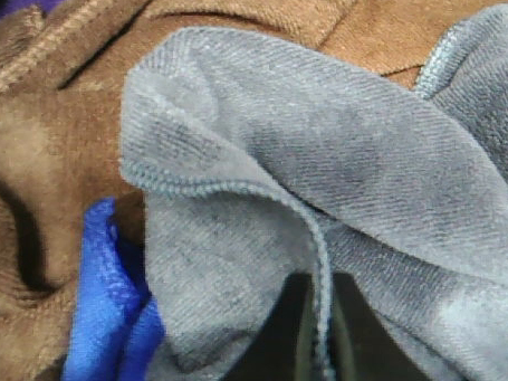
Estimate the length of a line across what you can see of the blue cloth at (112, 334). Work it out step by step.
Physical size ≈ 2.1 cm
Edges: (72, 328), (158, 342)
Size in pixels = √((158 - 72)² + (342 - 328)²) = 87 px
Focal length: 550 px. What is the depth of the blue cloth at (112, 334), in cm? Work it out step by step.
Distance = focal length · physical size / size in pixels = 550 · 2.1 / 87 = 13.3 cm
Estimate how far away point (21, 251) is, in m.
0.145
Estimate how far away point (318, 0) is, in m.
0.181
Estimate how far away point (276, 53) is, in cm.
16.0
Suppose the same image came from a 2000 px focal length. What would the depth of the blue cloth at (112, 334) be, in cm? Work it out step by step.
Distance = focal length · physical size / size in pixels = 2000 · 2.1 / 87 = 48.3 cm
